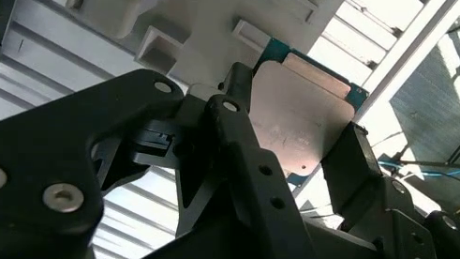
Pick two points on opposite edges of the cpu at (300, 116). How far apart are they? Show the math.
Physical span: about 4.1 cm
Opposite edges: (253, 82), (335, 141)
Apparent span = sqrt((335 - 253)^2 + (141 - 82)^2) = 101 px
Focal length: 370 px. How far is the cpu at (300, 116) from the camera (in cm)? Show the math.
Depth = focal length * physical span / apparent span = 370 * 4.1 / 101 = 15.0 cm
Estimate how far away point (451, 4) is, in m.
0.36
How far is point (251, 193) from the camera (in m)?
0.08
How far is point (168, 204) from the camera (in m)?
0.47
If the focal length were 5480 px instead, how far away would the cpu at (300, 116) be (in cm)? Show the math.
Depth = focal length * physical span / apparent span = 5480 * 4.1 / 101 = 222.5 cm
